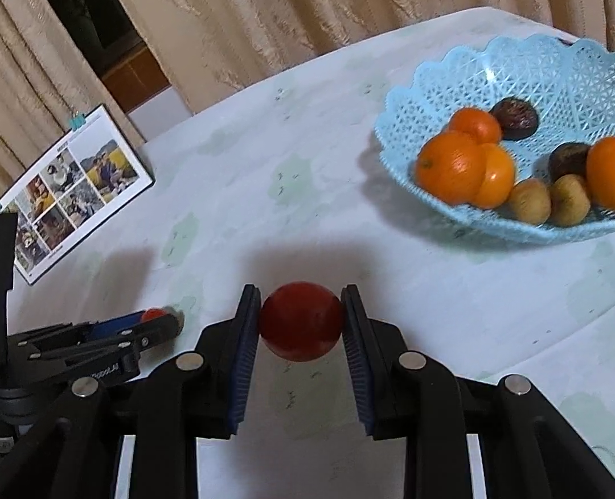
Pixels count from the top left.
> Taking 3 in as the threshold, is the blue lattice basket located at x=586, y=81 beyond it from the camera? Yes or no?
yes
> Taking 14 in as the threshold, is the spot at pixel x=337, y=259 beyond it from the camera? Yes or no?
no
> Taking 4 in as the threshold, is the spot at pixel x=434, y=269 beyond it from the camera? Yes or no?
yes
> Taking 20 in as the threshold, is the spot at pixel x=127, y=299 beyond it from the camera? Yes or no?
no
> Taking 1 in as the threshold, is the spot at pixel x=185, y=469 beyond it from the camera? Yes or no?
yes
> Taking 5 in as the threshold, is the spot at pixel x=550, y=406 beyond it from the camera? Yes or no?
no
